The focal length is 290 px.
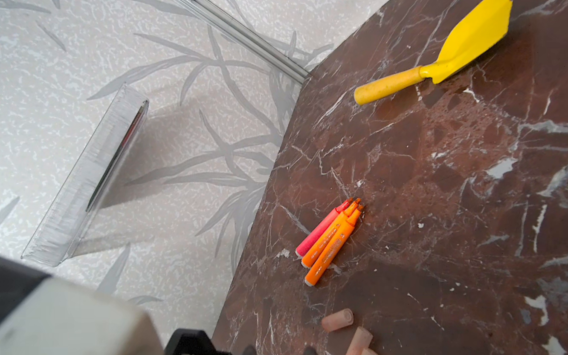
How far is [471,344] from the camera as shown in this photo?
20.1 centimetres

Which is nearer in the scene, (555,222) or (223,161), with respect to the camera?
(555,222)

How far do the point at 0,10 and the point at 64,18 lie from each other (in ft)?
0.360

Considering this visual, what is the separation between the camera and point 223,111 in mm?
782

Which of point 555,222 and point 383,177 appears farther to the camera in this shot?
point 383,177

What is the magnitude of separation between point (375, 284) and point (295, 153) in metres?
0.393

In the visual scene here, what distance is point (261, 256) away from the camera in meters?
0.581

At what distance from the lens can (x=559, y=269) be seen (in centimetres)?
18.0

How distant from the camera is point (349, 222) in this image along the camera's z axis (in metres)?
0.361

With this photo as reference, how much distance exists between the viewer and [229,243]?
29.36 inches

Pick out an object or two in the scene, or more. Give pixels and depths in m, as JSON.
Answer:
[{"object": "table", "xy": [541, 248], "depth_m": 0.193}, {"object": "glossy yellow toy shovel", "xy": [444, 57], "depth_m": 0.345}]

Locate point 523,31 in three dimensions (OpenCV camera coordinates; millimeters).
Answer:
(219, -124, 279)

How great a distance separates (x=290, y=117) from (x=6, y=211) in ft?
2.273

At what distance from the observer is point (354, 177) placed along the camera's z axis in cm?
41.4

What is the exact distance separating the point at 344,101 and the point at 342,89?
43mm

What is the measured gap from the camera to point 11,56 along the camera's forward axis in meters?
0.597

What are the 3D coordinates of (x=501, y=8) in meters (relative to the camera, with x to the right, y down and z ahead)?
(0.202, -0.146, 0.284)

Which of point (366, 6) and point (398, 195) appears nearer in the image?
point (398, 195)
